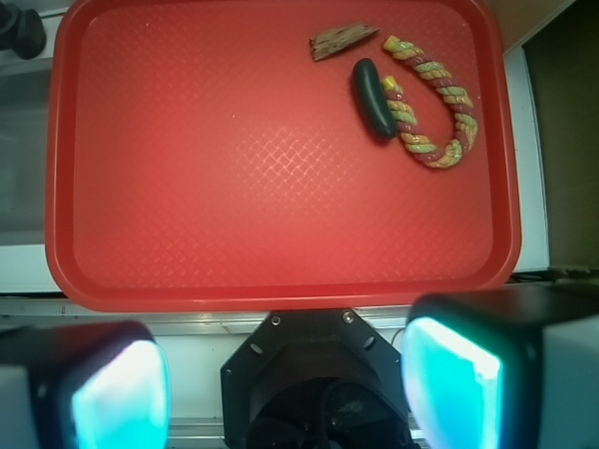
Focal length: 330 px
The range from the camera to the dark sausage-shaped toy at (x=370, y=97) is 28 cm.
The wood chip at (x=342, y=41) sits 29 cm from the camera.
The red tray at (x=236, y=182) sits 29 cm from the camera.
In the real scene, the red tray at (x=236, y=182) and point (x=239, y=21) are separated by 15 cm, point to point.
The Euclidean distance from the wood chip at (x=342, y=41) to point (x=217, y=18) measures 12 cm.
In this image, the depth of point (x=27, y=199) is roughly 28 cm.
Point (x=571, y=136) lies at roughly 28 cm from the camera.
